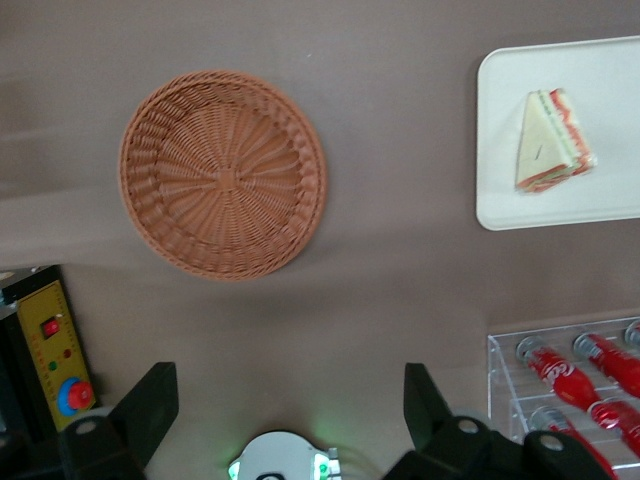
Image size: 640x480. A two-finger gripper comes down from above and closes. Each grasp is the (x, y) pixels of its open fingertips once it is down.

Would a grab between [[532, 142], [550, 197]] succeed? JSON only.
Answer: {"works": false, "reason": "slips"}

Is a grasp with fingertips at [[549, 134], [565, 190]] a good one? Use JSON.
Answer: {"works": true}

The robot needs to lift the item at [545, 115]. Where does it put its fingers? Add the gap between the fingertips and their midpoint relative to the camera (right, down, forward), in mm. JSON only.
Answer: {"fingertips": [[556, 188], [586, 124]], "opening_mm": 87, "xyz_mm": [335, -119, 519]}

